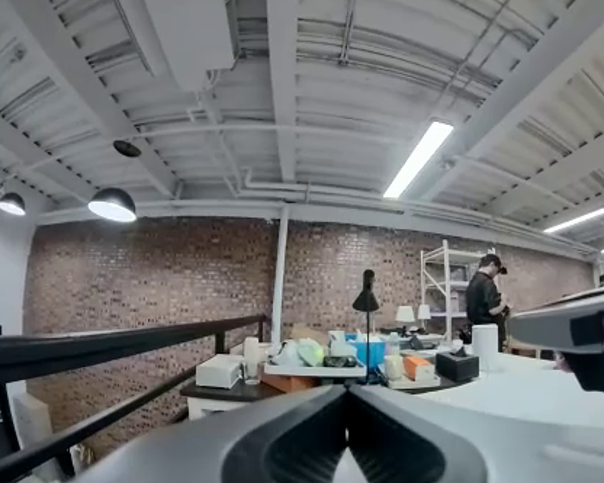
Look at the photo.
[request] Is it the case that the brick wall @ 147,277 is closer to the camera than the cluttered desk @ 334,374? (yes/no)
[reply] No.
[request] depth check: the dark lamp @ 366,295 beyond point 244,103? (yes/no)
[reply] No.
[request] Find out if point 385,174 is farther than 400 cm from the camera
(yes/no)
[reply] No.
